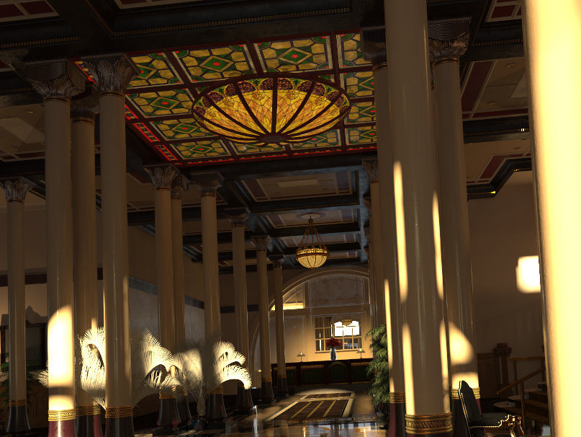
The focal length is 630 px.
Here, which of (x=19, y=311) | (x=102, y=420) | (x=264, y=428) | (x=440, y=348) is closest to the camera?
(x=440, y=348)

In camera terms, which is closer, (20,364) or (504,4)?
(504,4)

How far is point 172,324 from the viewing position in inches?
533

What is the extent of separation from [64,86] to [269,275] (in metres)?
21.9

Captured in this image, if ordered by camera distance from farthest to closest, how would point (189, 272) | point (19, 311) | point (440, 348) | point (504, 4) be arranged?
point (189, 272), point (19, 311), point (504, 4), point (440, 348)

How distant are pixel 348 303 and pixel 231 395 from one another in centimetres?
707

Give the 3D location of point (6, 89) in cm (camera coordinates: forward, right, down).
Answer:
(1055, -453, -200)

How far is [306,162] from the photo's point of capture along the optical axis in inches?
596

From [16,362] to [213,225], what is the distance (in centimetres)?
528

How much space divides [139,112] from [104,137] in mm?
3011

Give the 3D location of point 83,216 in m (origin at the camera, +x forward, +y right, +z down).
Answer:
(9.96, -3.20, -0.01)

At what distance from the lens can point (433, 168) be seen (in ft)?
16.9

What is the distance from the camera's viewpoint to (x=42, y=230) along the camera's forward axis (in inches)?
715

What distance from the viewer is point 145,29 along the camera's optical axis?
9.01 metres

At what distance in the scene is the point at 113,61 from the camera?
939cm

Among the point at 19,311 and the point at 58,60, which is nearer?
the point at 58,60

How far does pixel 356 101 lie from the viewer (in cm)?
1207

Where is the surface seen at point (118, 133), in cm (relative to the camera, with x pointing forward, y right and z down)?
(932, -246, -118)

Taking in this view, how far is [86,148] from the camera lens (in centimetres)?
1023

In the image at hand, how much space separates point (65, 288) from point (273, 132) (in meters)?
4.78

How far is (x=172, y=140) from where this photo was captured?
13678 mm

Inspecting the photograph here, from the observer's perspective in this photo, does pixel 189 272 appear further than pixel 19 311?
Yes

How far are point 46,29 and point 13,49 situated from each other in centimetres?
55
